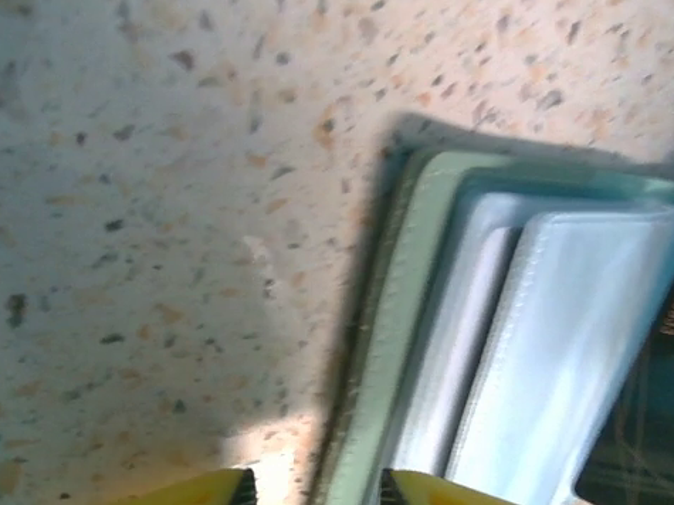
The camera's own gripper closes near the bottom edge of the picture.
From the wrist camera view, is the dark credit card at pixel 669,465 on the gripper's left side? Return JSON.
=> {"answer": false}
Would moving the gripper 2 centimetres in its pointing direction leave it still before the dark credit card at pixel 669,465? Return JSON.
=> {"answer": true}
